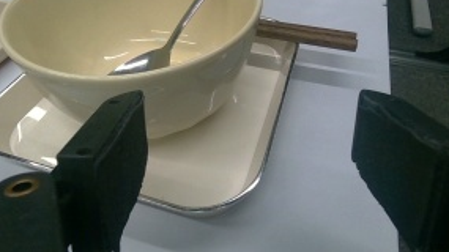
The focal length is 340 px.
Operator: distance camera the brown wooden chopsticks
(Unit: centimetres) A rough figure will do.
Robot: Looks like 21 cm.
